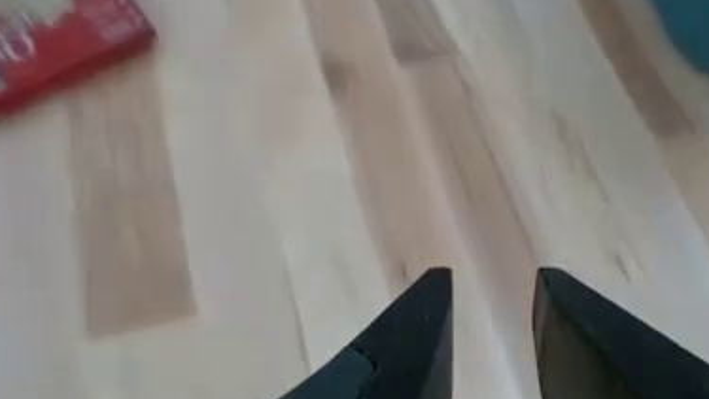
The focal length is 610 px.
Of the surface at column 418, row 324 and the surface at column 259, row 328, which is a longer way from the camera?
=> I'd go with the surface at column 259, row 328.
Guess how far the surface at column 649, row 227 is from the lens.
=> About 31.7 cm from the camera.
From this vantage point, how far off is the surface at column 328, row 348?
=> Estimated at 28.5 cm.
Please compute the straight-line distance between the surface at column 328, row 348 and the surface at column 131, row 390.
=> My estimate is 8.4 cm.
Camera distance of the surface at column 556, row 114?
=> It's about 35.3 cm away.
